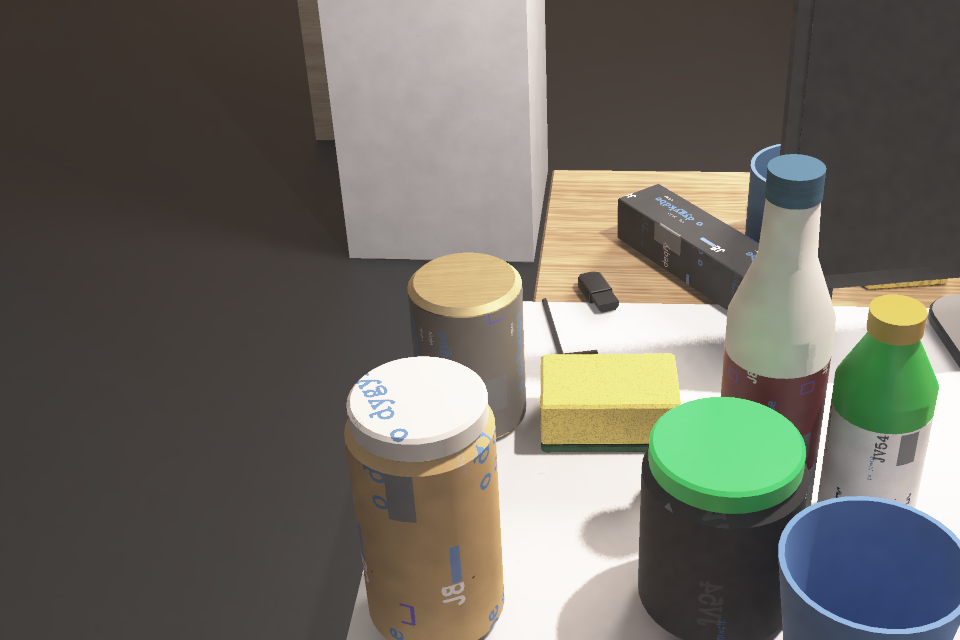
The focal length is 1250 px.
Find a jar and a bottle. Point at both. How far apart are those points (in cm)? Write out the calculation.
Jar: pixel (426, 499), depth ≈ 62.4 cm
Bottle: pixel (785, 308), depth ≈ 67.9 cm
Difference in the image plane ≈ 21.5 cm
Depth difference = 67.9 − 62.4 = 5.5 cm
Straight-line distance = √(difference in the image plane² + depth difference²) = √(21.5² + 5.5²) = 22.2 cm
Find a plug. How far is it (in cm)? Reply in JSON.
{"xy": [597, 291], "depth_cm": 96.9}
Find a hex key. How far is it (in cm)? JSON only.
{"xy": [555, 333], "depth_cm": 93.7}
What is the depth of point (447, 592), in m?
0.66
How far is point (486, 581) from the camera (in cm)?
67.7
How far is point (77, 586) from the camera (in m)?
1.67
